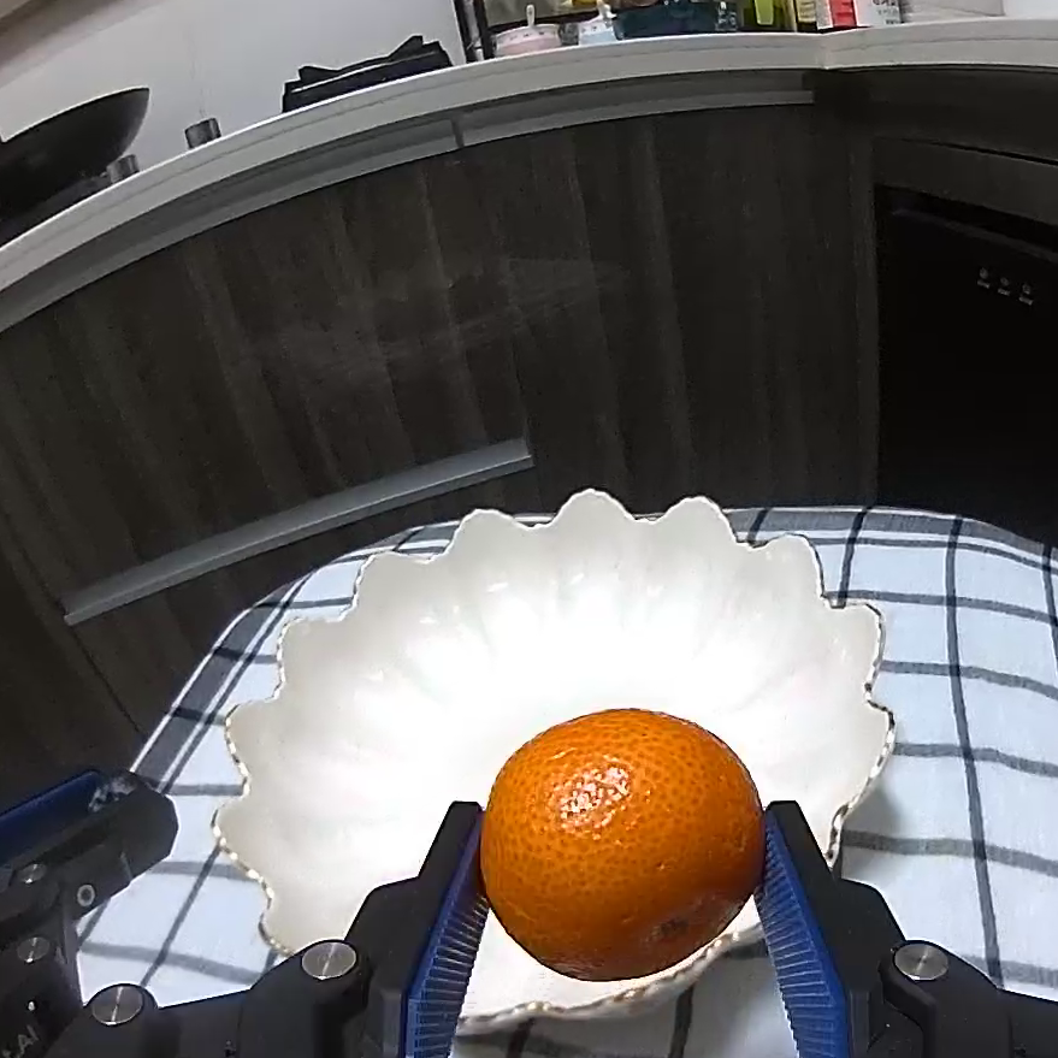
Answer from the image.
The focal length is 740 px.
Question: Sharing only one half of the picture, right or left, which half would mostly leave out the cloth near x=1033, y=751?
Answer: Left

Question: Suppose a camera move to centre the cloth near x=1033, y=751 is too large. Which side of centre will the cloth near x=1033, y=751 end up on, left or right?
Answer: Left

